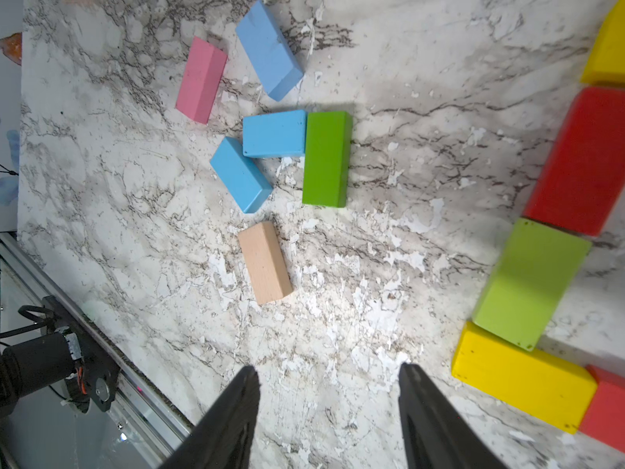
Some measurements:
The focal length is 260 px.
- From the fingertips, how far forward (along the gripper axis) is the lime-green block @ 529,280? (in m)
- 0.051 m.
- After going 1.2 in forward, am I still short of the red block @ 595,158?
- Yes.
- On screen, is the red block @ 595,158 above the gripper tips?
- Yes.
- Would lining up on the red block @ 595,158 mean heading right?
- Yes.
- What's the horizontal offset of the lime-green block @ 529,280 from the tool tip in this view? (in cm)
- Right: 10.8 cm.
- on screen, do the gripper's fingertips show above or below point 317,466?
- Above.
